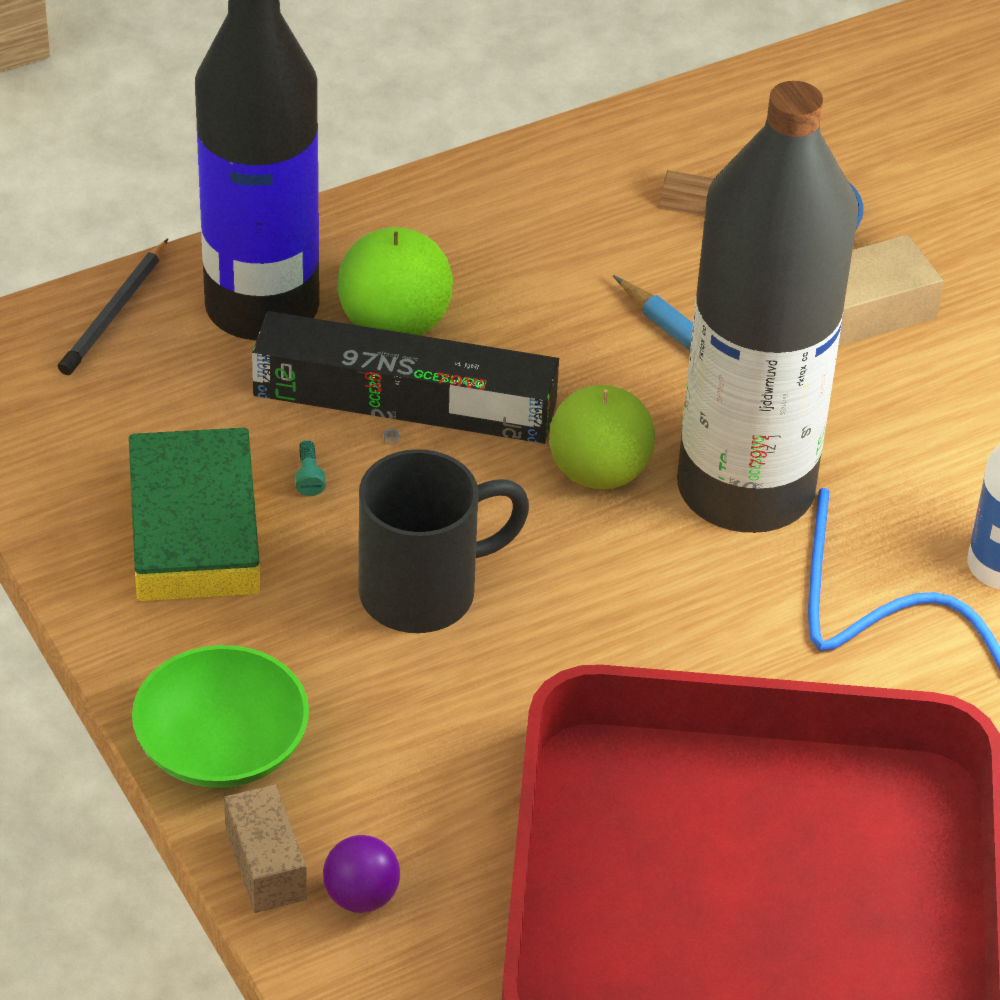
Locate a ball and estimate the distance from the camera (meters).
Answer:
(361,873), 1.744 meters

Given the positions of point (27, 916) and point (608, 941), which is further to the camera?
point (27, 916)

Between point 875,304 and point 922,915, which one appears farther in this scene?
point 875,304

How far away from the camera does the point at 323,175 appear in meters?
3.295

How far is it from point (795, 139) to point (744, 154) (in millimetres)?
40

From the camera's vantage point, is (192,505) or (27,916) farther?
(27,916)

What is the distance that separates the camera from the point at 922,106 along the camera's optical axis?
2.277 meters

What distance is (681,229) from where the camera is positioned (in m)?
2.177

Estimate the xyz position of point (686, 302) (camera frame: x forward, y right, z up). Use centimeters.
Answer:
(212.6, 12.4, 13.2)

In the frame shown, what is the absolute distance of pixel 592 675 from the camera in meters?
1.836

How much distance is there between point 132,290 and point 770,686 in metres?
0.541

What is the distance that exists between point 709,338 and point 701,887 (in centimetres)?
32.9

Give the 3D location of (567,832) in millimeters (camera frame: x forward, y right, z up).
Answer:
(1813, 38, -189)

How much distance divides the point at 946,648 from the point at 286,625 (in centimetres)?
39.8

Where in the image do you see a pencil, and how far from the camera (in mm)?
(110, 310), 2087 mm

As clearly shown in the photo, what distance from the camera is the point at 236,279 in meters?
2.051

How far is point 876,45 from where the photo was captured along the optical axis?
2323mm

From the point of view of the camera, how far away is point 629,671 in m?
1.838

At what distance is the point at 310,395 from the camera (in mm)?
2039
